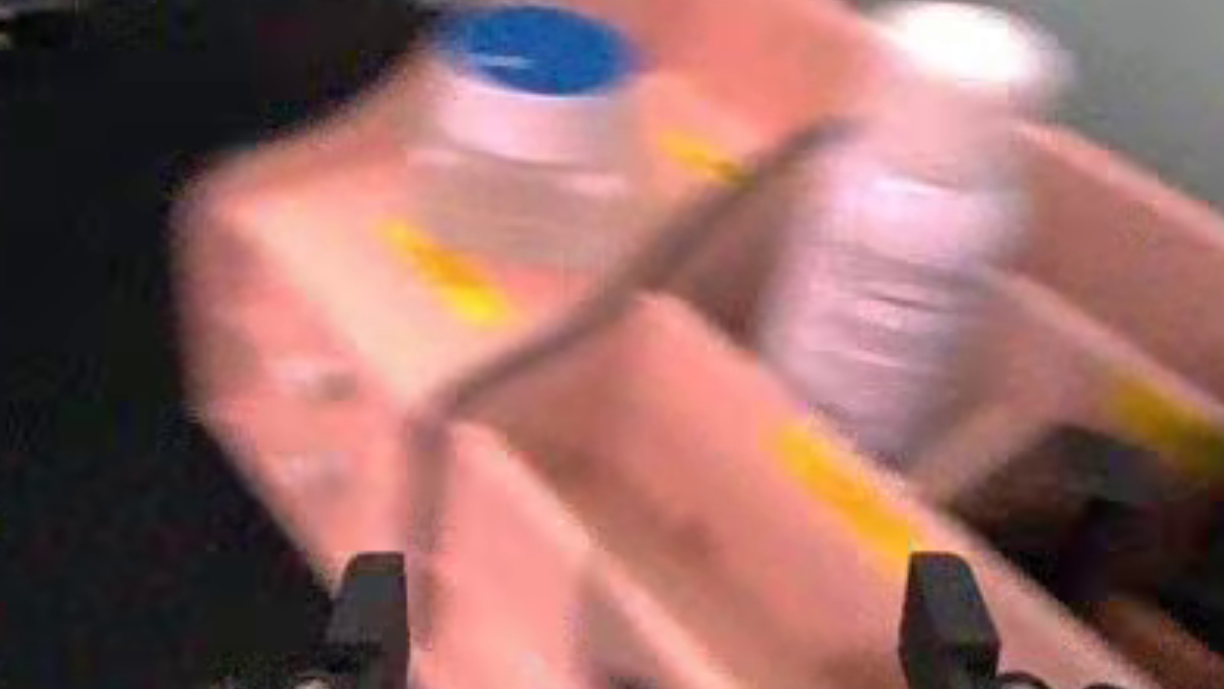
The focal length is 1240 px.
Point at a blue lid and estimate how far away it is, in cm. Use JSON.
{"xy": [521, 45], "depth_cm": 32.6}
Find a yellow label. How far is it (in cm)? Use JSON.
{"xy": [452, 270], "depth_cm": 33.6}
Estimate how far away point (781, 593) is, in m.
0.299
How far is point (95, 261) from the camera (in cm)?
45.0
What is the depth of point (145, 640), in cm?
32.9
